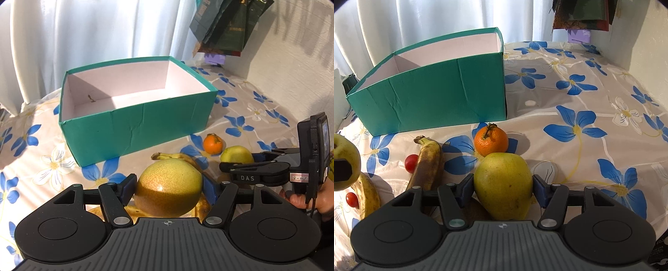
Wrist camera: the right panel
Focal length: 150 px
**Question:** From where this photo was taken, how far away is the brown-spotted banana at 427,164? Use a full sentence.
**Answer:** The range from the camera to the brown-spotted banana at 427,164 is 6.5 in.

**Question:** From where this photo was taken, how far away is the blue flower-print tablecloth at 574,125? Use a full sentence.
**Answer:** The range from the camera to the blue flower-print tablecloth at 574,125 is 9.0 in.

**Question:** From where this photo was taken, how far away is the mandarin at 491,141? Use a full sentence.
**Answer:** The range from the camera to the mandarin at 491,141 is 7.0 in.

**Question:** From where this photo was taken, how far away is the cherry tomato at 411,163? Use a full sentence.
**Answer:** The range from the camera to the cherry tomato at 411,163 is 7.0 in.

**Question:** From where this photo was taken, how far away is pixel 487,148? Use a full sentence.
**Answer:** The range from the camera to pixel 487,148 is 7.0 in.

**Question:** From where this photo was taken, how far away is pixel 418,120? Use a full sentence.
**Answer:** The range from the camera to pixel 418,120 is 8.9 in.

